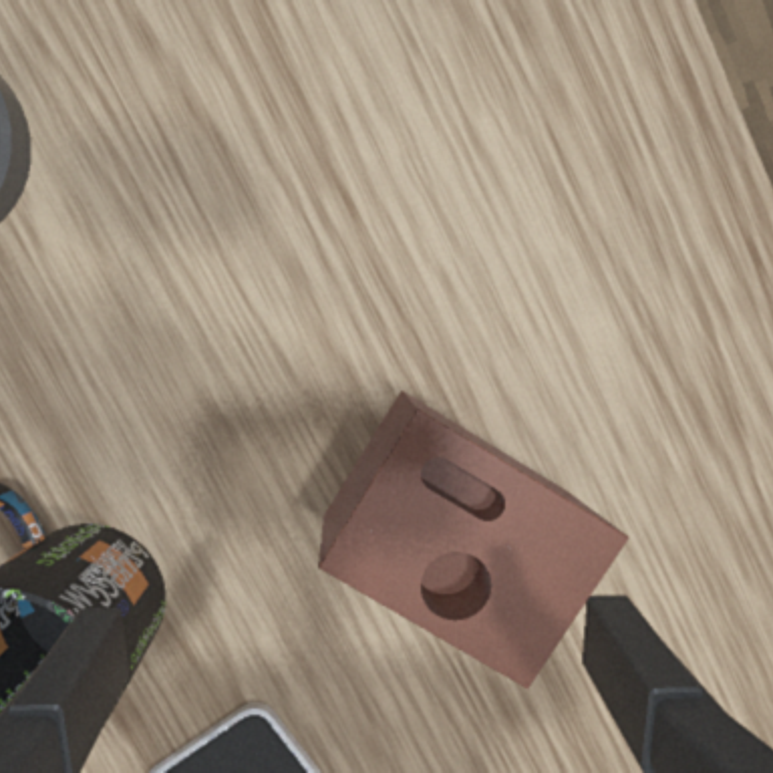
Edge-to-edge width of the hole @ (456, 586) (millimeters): 28 mm
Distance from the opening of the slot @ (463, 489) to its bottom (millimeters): 15 mm
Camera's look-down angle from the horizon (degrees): 83°
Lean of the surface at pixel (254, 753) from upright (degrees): 90°
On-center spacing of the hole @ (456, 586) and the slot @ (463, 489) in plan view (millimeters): 38 mm
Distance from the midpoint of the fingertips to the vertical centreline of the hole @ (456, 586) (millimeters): 56 mm
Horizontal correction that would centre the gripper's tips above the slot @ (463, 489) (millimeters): 43 mm
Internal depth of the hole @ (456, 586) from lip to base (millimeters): 23 mm
